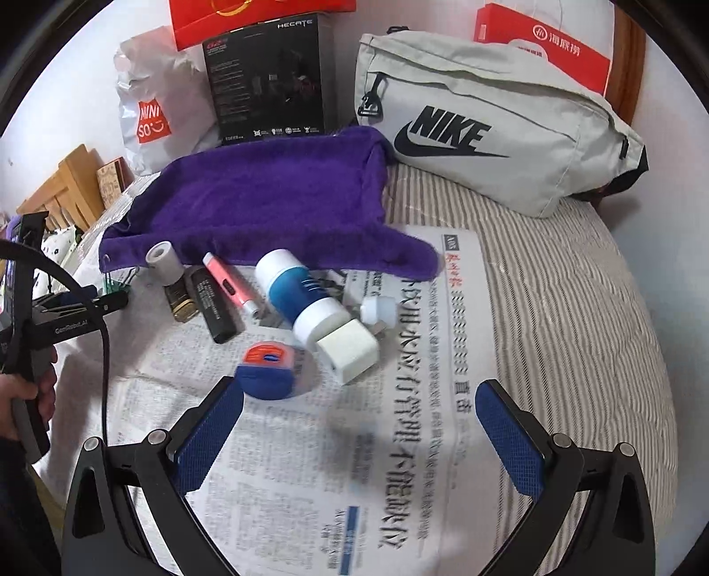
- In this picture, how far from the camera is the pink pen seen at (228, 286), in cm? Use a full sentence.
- The pink pen seen at (228, 286) lies at roughly 19.8 cm from the camera.
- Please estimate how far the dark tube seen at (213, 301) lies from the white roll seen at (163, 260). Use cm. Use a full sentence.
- In the real scene, the dark tube seen at (213, 301) and the white roll seen at (163, 260) are separated by 6.5 cm, point to point.
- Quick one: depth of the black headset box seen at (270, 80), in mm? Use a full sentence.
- In this image, the depth of the black headset box seen at (270, 80) is roughly 319 mm.
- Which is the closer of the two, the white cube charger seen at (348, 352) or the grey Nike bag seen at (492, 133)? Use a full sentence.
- The white cube charger seen at (348, 352) and the grey Nike bag seen at (492, 133) differ in depth, and the closer of them is the white cube charger.
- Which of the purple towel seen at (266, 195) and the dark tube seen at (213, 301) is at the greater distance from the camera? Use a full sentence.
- Of the purple towel seen at (266, 195) and the dark tube seen at (213, 301), the more distant from the viewpoint is the purple towel.
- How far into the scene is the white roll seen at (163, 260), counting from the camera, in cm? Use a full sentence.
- In this image, the depth of the white roll seen at (163, 260) is roughly 18.9 cm.
